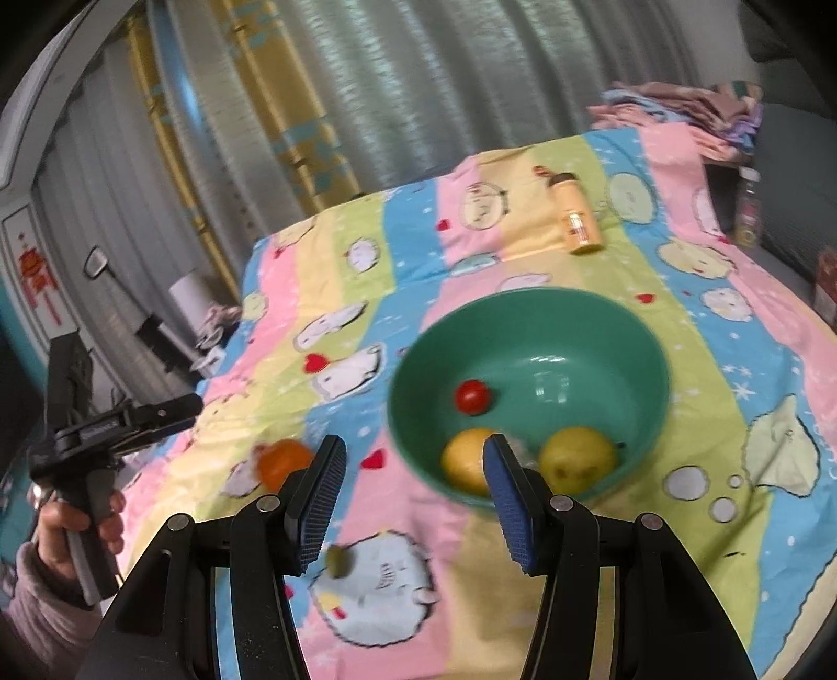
Input: Gust hitting the yellow lemon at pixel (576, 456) on its outward-facing side: would it move left or right in the photo?
Output: left
Input: Suppose the plastic-wrapped red fruit at pixel (472, 397) were placed in the yellow lemon's spot. Would it appear smaller in the camera image than it does now?
Output: no
Input: Which of the yellow lemon or the plastic-wrapped red fruit at pixel (472, 397) could the wrist camera touch with a shorter straight move?
Output: the yellow lemon
Input: Is the horizontal gap from the yellow lemon to the right edge bigger than half the image width?
Output: no
